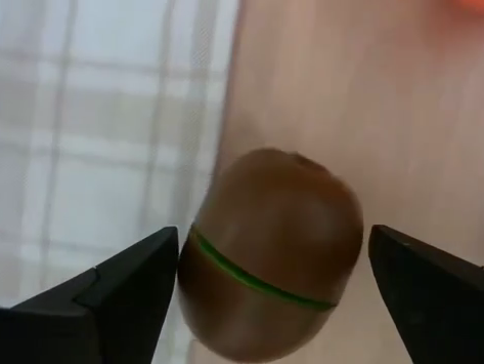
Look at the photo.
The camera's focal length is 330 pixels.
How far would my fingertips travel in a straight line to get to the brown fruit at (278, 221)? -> About 0.027 m.
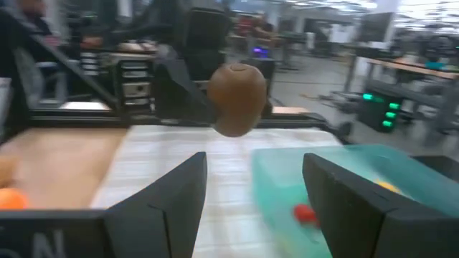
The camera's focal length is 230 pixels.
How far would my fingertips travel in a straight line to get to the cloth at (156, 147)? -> About 0.385 m.
